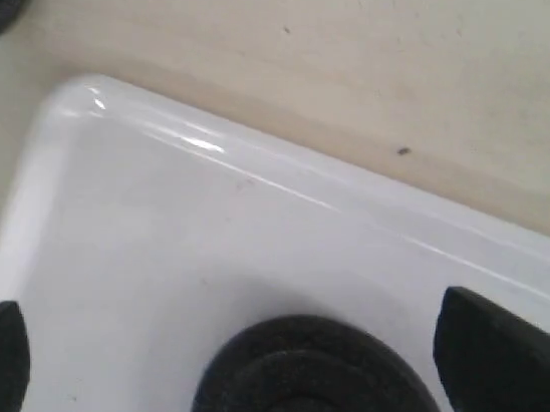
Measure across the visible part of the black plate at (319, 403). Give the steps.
True size ≈ 7.8 cm
Opposite edges: (200, 386), (424, 386)
Size in pixels = 424 − 200 = 224 px
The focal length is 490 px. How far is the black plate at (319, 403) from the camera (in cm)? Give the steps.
Distance from the camera = focal length × true size ÷ size in pixels = 490 × 7.8 ÷ 224 = 17.1 cm
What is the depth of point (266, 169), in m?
0.197
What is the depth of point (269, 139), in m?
0.194
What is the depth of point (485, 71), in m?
0.177
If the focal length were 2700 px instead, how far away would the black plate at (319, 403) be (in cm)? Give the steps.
Distance from the camera = focal length × true size ÷ size in pixels = 2700 × 7.8 ÷ 224 = 94.0 cm
